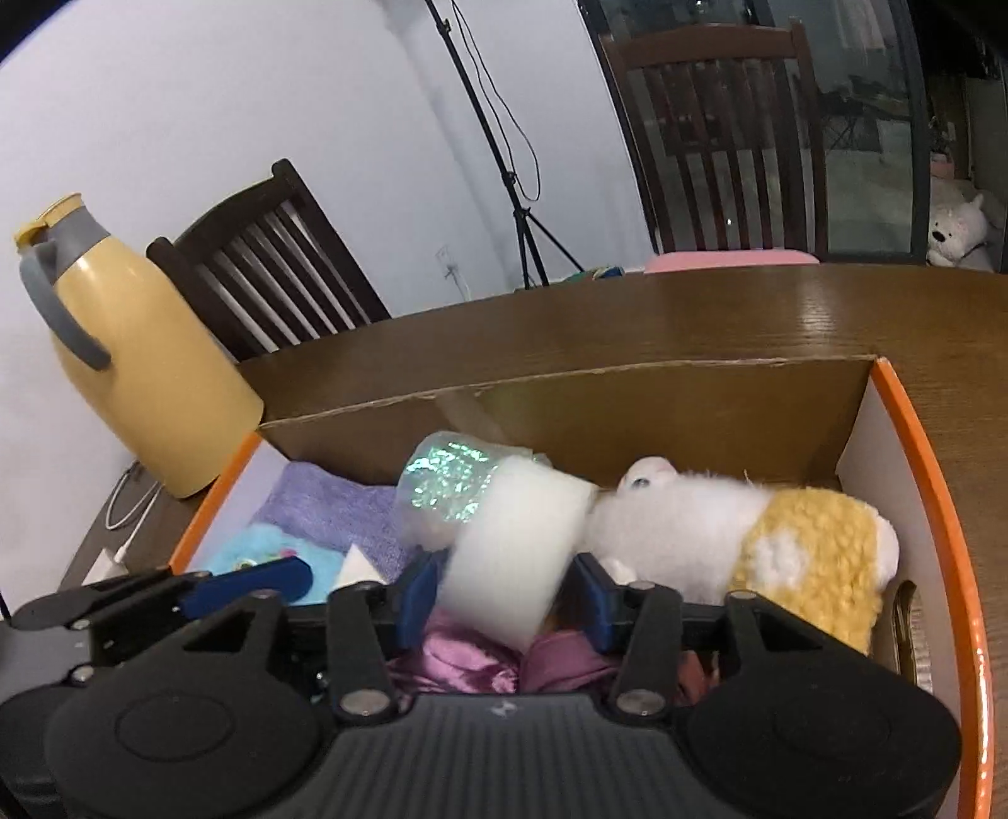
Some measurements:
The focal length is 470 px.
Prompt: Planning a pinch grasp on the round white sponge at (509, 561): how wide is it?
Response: About 3.0 centimetres

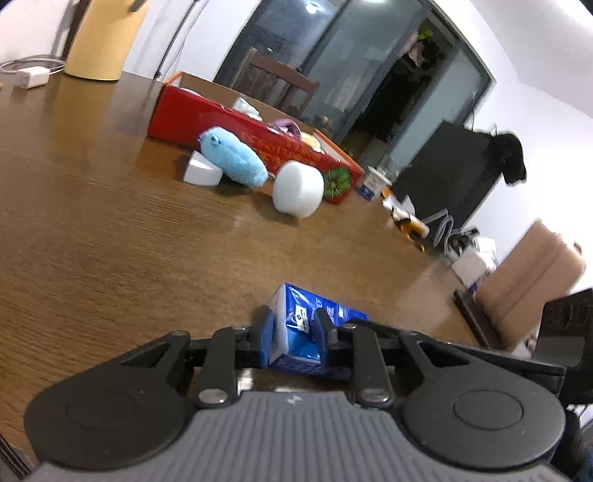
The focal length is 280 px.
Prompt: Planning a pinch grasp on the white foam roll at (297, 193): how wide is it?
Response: About 5.7 centimetres

